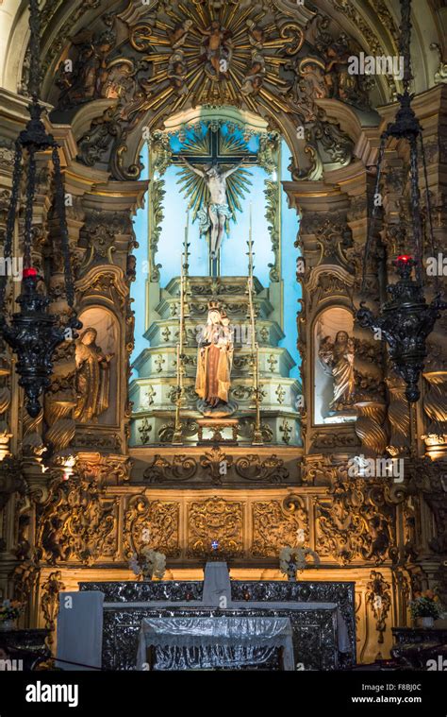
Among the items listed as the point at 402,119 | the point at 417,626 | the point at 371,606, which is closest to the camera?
the point at 402,119

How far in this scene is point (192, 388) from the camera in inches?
666

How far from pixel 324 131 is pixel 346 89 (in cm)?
69

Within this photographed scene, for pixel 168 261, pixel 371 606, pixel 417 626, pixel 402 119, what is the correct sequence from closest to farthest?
pixel 402 119
pixel 417 626
pixel 371 606
pixel 168 261

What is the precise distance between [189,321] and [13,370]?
3469mm

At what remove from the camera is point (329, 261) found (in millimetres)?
16703

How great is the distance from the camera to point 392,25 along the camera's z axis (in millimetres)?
15938

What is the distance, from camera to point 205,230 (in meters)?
17.8

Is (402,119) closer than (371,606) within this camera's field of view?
Yes

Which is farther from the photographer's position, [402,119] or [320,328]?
[320,328]

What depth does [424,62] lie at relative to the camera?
1538 centimetres

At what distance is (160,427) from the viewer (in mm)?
16703

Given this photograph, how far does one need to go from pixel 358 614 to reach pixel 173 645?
4620 millimetres

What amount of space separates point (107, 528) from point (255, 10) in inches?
300

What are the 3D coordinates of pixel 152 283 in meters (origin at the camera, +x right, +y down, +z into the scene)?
(-1.05, -1.10, 17.70)

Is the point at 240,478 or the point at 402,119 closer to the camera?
the point at 402,119

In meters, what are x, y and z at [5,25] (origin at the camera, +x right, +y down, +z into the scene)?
(-2.76, -4.20, 15.09)

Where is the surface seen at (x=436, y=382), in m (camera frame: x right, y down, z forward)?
(2.53, 0.28, 14.24)

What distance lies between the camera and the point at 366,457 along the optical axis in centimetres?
1548

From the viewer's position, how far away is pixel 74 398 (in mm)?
15656

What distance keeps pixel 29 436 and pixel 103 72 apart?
5481 millimetres

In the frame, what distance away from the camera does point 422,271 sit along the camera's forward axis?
13852mm

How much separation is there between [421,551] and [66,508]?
457 centimetres
